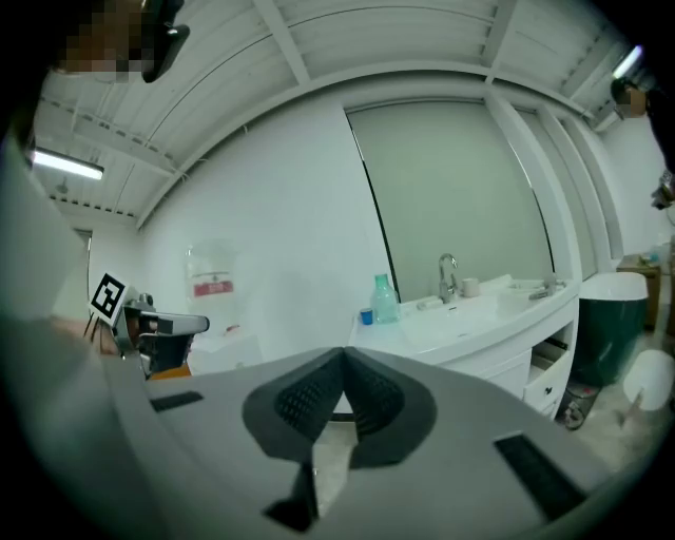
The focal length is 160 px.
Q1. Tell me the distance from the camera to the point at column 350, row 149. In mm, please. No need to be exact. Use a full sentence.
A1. The camera is 957 mm from the point at column 350, row 149.

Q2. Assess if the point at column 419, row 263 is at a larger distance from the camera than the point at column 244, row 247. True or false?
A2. false

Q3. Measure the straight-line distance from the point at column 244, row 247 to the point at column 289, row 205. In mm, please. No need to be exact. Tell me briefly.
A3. Around 488 mm, point to point.

